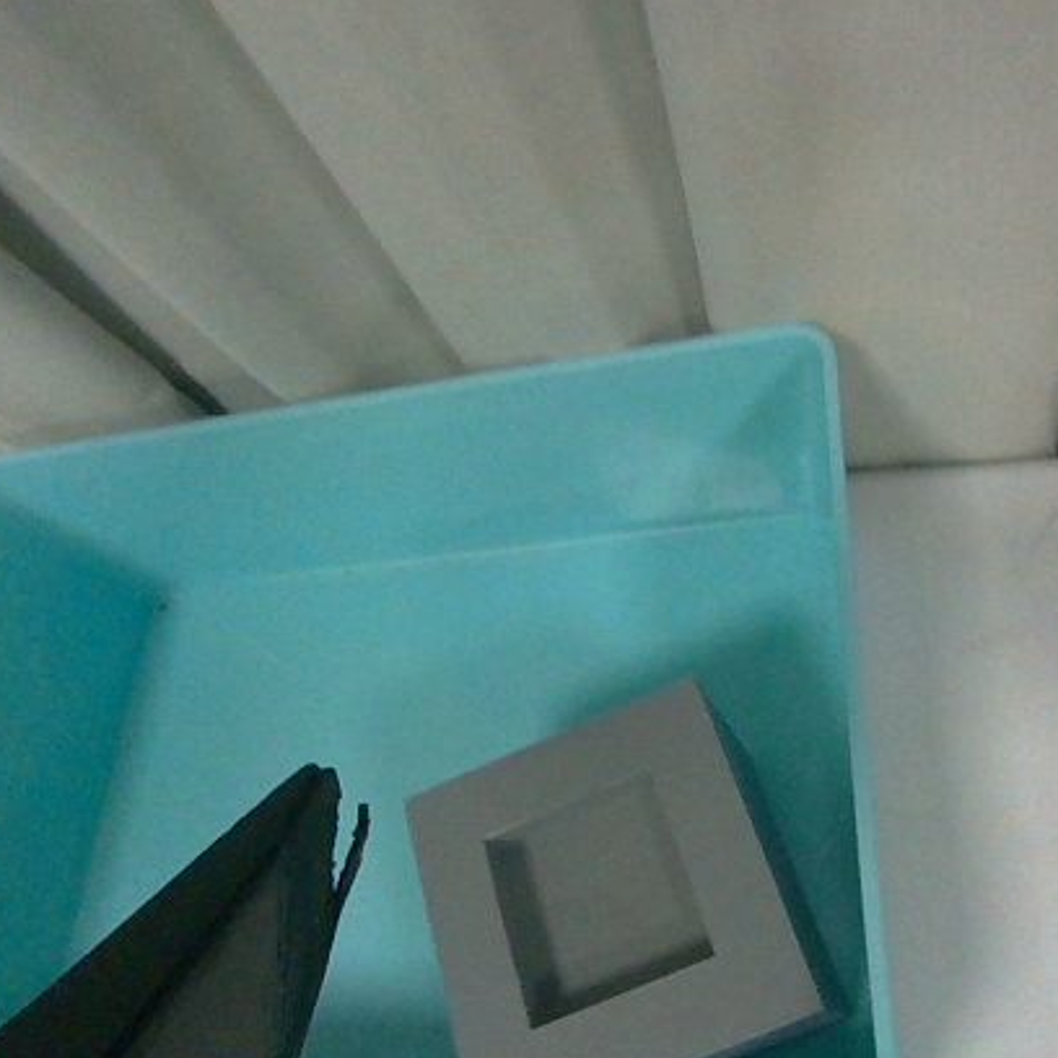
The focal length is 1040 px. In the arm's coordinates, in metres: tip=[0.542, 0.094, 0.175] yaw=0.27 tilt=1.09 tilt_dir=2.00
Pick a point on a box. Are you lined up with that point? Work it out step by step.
Box: pixel (615, 937)
Spot straight below the gripper: (859, 989)
Offset right in the picture ≈ -0.063 m
Offset up in the picture ≈ 0.019 m
Picture right, in the arm's axes = (cos(yaw), sin(yaw)) = (cos(0.27), sin(0.27)) = (0.964, 0.267)
Picture up, in the arm's axes = (-sin(yaw), cos(yaw)) = (-0.267, 0.964)
Move = offset right * picture right + offset up * picture up = -0.063 * (0.964, 0.267) + 0.019 * (-0.267, 0.964) = (-0.066, 0.001) m
Goal = tip + move = (0.542, 0.094) + (-0.066, 0.001) = (0.476, 0.095) m
Length of the move = sqrt((-0.066)^2 + 0.001^2) = 0.066 m
Lined up (within 0.02 m)? 0.066 >= 0.02, so no
